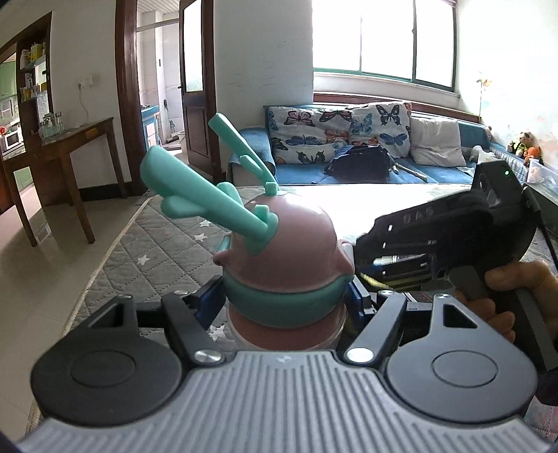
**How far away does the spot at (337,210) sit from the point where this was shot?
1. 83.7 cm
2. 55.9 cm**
2

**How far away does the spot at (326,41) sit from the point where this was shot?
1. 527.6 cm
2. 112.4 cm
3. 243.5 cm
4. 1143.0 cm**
3

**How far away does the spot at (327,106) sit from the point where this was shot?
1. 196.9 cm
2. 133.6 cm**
1

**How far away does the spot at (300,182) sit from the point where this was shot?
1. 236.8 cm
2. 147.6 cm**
2

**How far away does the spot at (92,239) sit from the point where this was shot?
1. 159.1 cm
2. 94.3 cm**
1

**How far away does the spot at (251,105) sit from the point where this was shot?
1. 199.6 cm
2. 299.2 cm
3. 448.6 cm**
1

